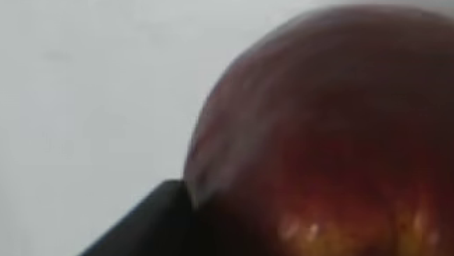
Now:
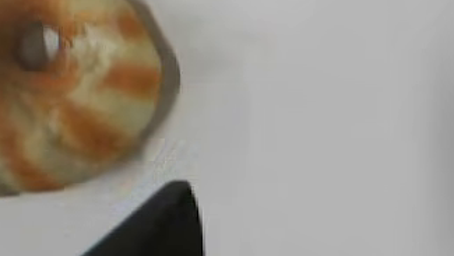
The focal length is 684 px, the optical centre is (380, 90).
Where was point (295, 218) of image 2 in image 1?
out of view
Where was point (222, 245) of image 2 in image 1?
out of view
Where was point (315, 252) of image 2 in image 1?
out of view
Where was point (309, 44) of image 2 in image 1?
out of view
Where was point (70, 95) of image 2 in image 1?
out of view
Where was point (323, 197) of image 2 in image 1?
out of view
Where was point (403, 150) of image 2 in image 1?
out of view
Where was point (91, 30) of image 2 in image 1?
out of view
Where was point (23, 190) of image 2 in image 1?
out of view
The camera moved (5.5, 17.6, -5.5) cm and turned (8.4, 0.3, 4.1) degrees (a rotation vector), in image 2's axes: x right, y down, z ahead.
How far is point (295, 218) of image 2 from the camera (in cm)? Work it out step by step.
In image 1: out of view, so can't triangulate
Estimated depth ≈ 28.5 cm
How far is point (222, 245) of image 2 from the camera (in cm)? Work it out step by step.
In image 1: out of view, so can't triangulate
Estimated depth ≈ 28.9 cm
